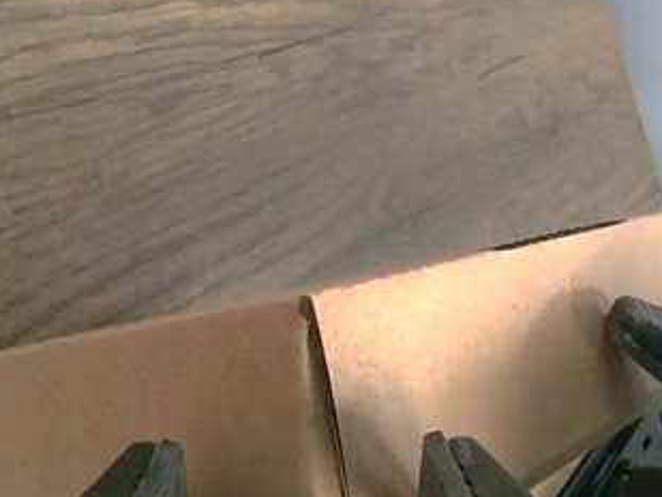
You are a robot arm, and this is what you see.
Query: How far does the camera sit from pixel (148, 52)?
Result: around 333 mm
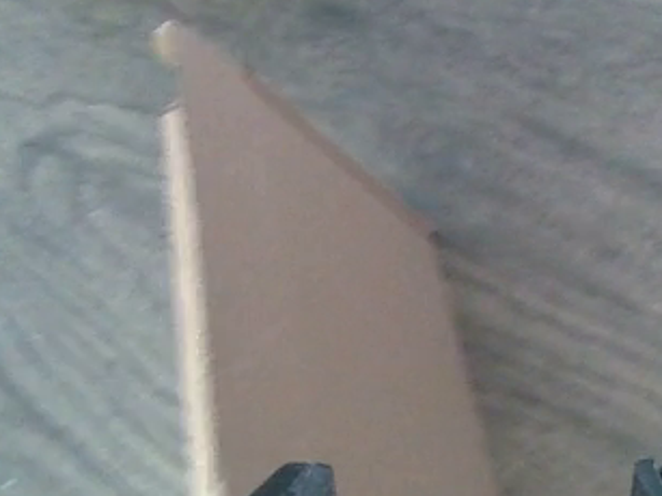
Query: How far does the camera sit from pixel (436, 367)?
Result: around 301 mm
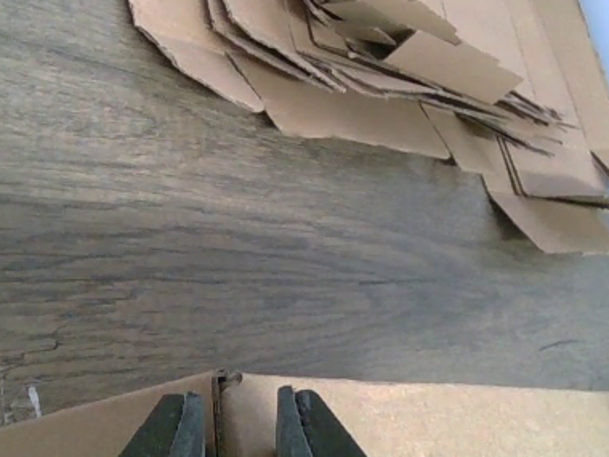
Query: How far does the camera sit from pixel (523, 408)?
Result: around 164 mm
